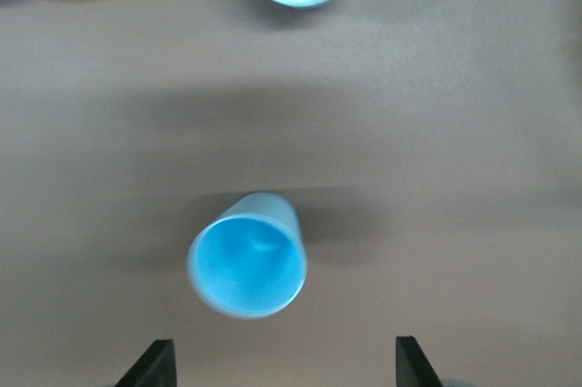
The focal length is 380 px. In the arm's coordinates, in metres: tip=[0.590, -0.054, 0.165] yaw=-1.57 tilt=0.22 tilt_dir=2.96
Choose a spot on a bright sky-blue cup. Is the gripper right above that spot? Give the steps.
Bright sky-blue cup: at (246, 262)
Spot straight below the gripper: (300, 242)
Error right in the picture ≈ -0.050 m
Error up in the picture ≈ -0.038 m
Picture right, in the arm's axes = (cos(yaw), sin(yaw)) = (cos(-1.57), sin(-1.57)) = (0.001, -1.000)
Picture up, in the arm's axes = (-sin(yaw), cos(yaw)) = (1.000, 0.001)
Move = error right · picture right + error up · picture up = -0.050 · (0.001, -1.000) + (-0.038) · (1.000, 0.001) = (-0.038, 0.050) m
Goal = tip + move = (0.590, -0.054) + (-0.038, 0.050) = (0.552, -0.004) m
Distance to move = √((-0.038)² + 0.050²) = 0.063 m
Lined up (within 0.02 m)? 0.063 ≥ 0.02, so no
